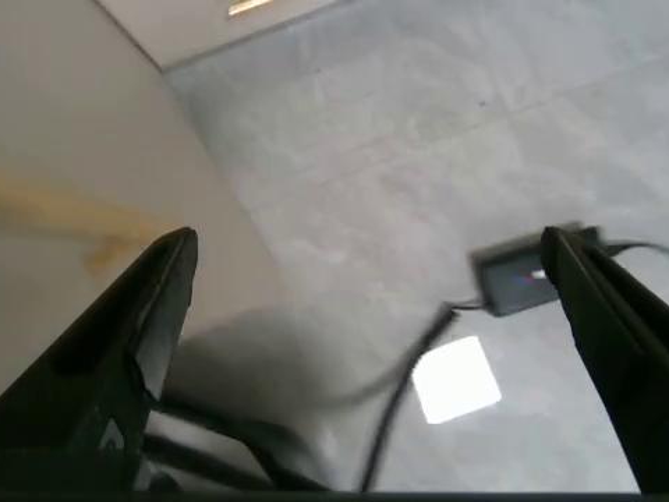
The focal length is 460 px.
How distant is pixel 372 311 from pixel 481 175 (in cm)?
30.4

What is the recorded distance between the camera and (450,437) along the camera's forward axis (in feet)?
2.574

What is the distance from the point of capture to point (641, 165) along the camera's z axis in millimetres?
786

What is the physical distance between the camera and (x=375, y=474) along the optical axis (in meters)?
0.786

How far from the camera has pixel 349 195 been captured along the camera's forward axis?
2.605 feet

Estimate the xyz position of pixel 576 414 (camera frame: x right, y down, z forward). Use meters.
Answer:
(0.417, 0.283, 0.782)

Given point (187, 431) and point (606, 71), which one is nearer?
point (187, 431)

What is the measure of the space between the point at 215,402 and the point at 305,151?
45.9cm

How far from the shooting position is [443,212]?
792 mm

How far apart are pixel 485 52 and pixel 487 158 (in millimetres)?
191

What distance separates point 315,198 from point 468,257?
0.284 metres

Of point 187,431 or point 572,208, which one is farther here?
point 572,208

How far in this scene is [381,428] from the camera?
783mm

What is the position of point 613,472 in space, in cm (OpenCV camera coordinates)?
(48.4, 38.3, 78.3)

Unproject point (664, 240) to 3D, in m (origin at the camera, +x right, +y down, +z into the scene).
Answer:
(0.568, -0.018, 0.777)

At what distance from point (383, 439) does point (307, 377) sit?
0.560 ft

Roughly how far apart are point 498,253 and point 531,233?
6.7 cm

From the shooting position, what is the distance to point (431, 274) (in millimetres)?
788

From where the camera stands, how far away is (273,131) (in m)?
0.799

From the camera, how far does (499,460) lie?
785mm

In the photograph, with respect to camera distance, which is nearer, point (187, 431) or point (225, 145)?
point (187, 431)
